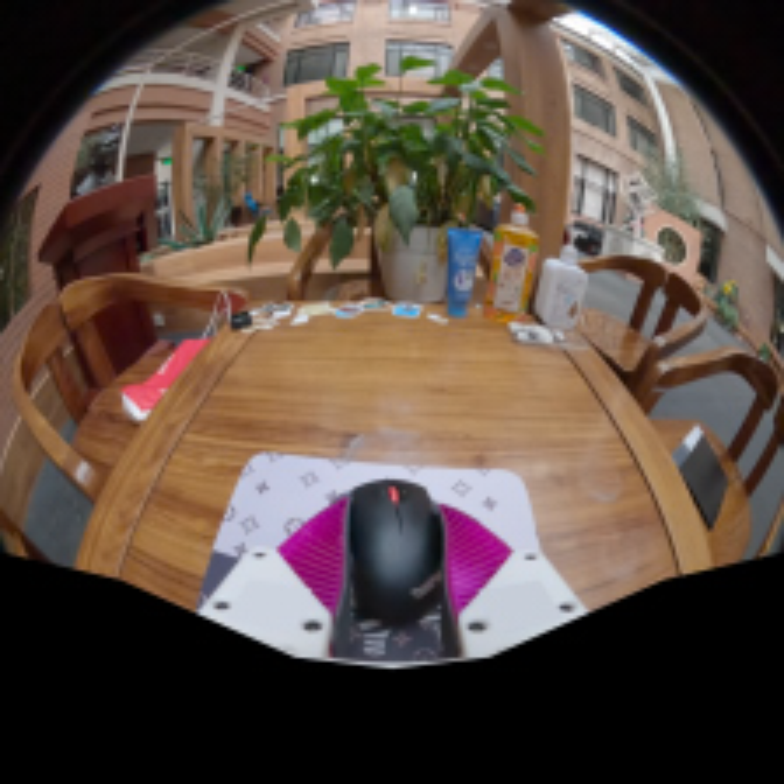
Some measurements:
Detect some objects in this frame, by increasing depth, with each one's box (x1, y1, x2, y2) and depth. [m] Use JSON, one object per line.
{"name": "white patterned mouse pad", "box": [200, 452, 539, 658], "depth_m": 0.238}
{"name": "yellow liquid bottle", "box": [483, 206, 539, 322], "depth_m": 0.447}
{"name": "blue tube", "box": [448, 228, 483, 318], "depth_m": 0.467}
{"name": "red bag", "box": [122, 340, 210, 424], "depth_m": 0.479}
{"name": "white plastic bottle", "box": [536, 245, 588, 329], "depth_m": 0.488}
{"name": "wooden chair", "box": [287, 228, 385, 301], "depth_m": 0.935}

